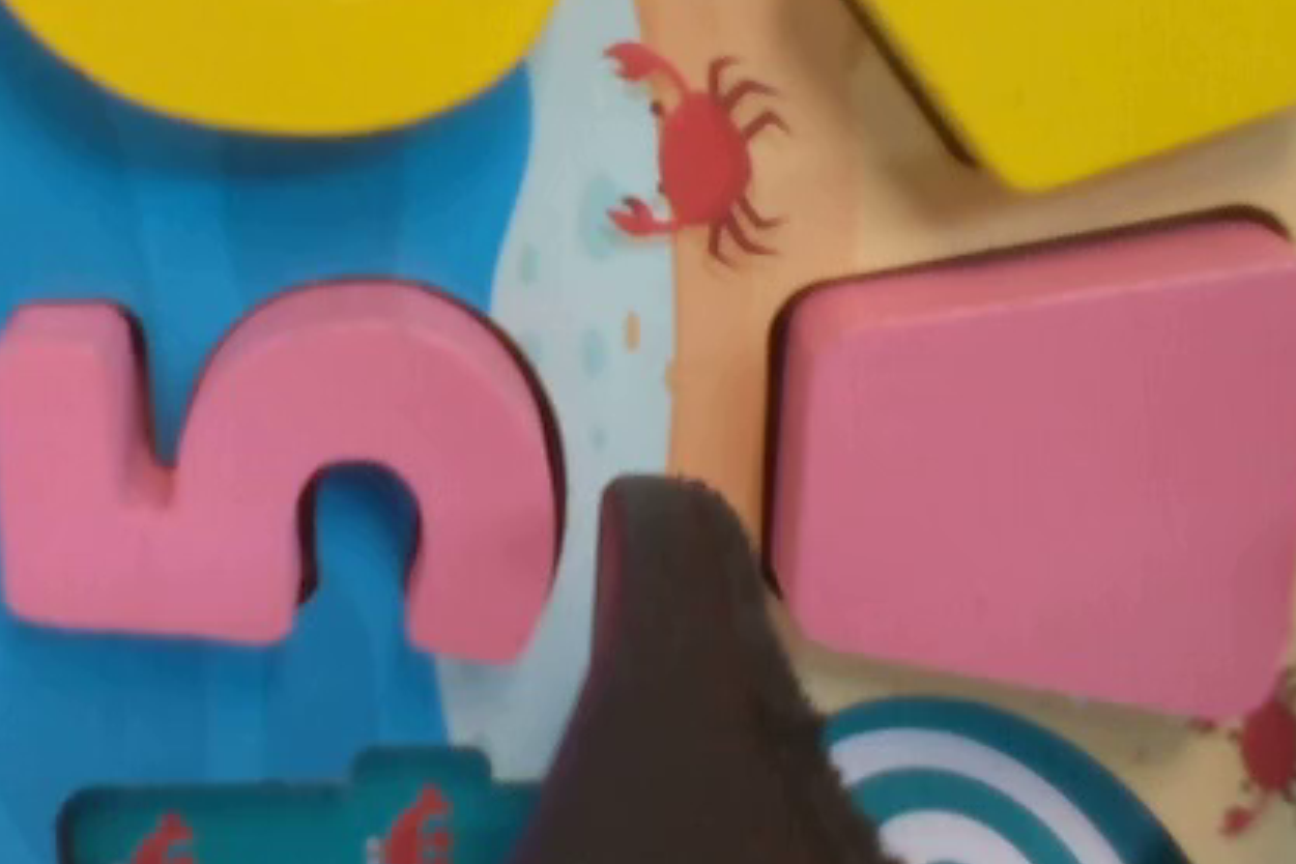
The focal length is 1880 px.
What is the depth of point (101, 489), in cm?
12.8
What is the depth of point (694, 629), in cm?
9.0
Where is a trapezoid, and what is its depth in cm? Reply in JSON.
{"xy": [1042, 461], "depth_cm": 12.4}
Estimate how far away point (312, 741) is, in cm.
14.1
